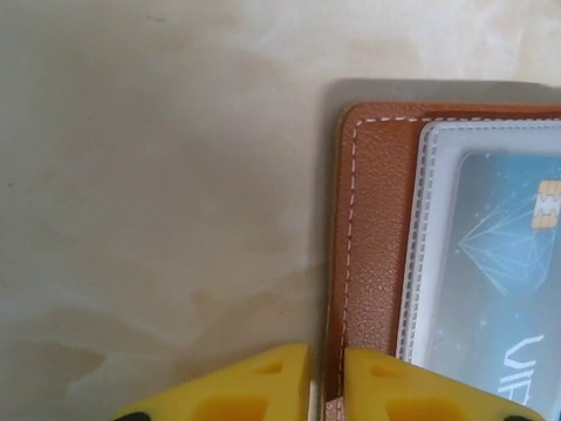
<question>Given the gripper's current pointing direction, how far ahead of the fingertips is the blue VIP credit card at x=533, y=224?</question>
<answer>0.7 in</answer>
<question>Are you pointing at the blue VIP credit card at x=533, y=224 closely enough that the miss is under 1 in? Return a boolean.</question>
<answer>false</answer>
